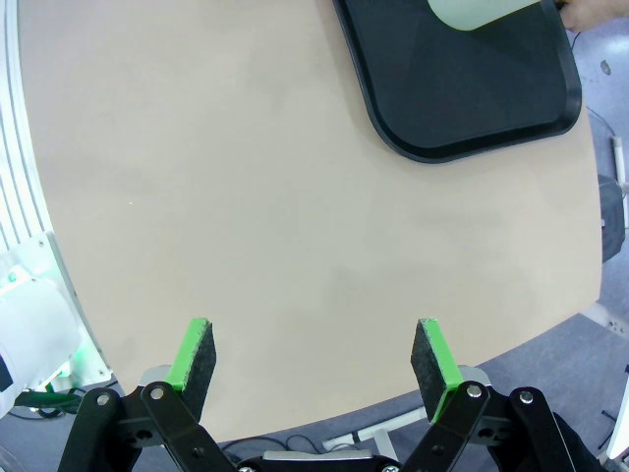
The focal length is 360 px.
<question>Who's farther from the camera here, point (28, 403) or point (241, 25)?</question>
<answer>point (28, 403)</answer>
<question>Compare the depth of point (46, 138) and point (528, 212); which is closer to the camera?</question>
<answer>point (46, 138)</answer>
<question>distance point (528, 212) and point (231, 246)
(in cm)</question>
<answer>30.7</answer>
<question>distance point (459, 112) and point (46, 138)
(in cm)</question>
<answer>40.1</answer>
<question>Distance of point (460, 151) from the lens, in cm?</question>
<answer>30.4</answer>
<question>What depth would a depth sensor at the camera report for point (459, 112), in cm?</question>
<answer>30.1</answer>
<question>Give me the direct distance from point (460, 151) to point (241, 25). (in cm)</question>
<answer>22.9</answer>
